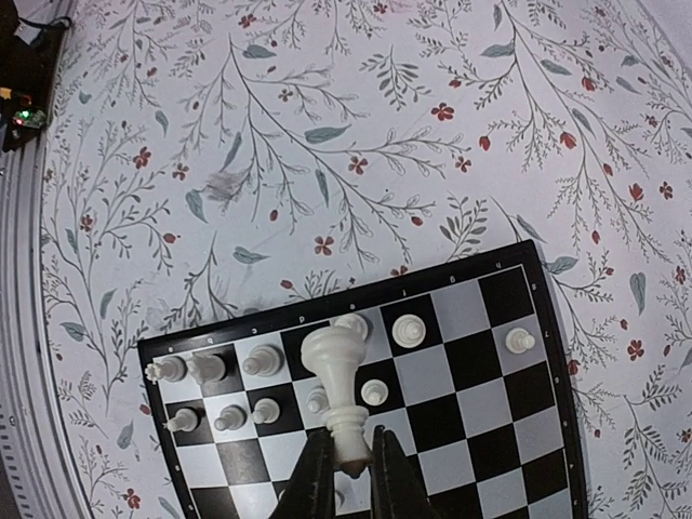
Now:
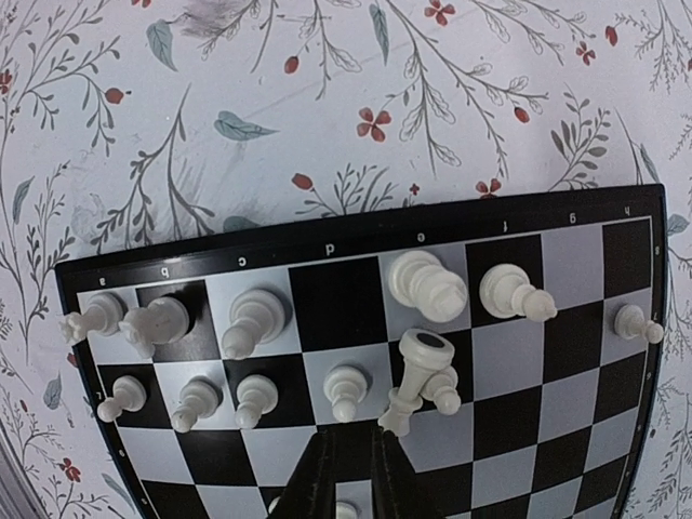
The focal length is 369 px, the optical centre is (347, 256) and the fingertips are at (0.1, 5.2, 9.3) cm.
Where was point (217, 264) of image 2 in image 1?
[240, 333]
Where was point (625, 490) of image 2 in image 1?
[576, 482]
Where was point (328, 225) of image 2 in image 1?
[299, 306]
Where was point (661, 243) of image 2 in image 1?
[539, 281]
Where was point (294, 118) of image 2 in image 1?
[278, 247]
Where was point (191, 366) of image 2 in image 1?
[227, 397]
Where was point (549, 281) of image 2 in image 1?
[442, 322]
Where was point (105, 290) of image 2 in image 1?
[172, 354]
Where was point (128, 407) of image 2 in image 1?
[184, 427]
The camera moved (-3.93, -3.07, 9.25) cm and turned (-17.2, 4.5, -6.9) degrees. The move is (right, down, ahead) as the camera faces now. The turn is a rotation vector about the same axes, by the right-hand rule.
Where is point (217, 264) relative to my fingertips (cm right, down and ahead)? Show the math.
Same point in image 1: (240, 333)
Lens distortion: too large to triangulate
Depth: about 12.7 cm
Right of the camera: about -4.7 cm
Down from the camera: about 0.3 cm
Offset = (right, down, depth) - fingertips = (-4.7, 0.3, 12.7) - (0.1, 5.2, 9.3) = (-4.8, -4.9, 3.4) cm
Between the fingers? no
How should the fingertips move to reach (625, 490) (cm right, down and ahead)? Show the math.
Same point in image 1: (576, 482)
Lens distortion: too large to triangulate
Depth: about 14.3 cm
Right of the camera: about 16.3 cm
Down from the camera: about 13.7 cm
Offset = (right, down, depth) - fingertips = (16.3, 13.7, 14.3) - (0.1, 5.2, 9.3) = (16.2, 8.5, 5.0) cm
Between the fingers? no
